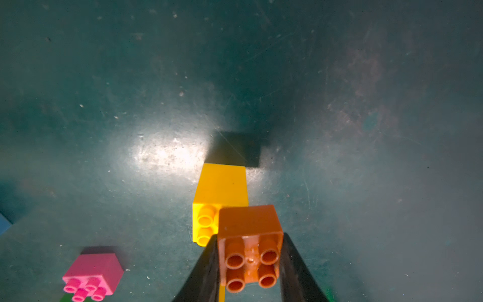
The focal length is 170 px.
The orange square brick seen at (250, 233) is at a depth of 7.3 cm.
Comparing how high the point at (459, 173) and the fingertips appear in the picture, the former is higher.
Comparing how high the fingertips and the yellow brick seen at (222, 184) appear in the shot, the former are lower.
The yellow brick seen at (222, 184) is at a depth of 11.0 cm.
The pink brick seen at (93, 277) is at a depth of 14.9 cm.
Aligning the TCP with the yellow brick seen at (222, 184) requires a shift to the left.
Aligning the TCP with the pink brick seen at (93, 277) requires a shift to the left.
